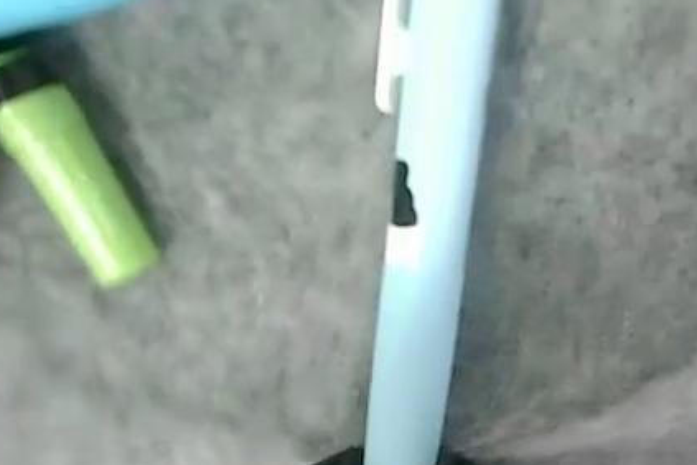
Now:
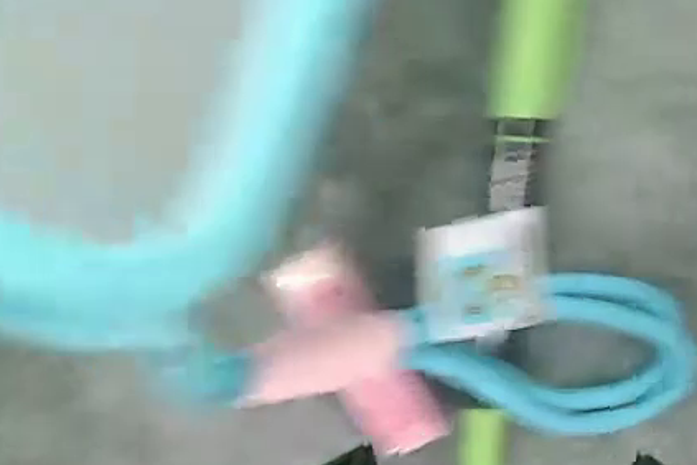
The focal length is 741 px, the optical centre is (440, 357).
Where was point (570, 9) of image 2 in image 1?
out of view
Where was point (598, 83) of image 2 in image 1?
out of view
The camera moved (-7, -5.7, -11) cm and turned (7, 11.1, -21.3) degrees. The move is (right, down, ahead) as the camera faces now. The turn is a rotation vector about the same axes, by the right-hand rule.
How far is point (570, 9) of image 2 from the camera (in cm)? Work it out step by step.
In image 1: out of view, so can't triangulate
Estimated depth: about 18.2 cm
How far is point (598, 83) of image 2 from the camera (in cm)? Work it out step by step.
In image 1: out of view, so can't triangulate
Estimated depth: about 18.9 cm
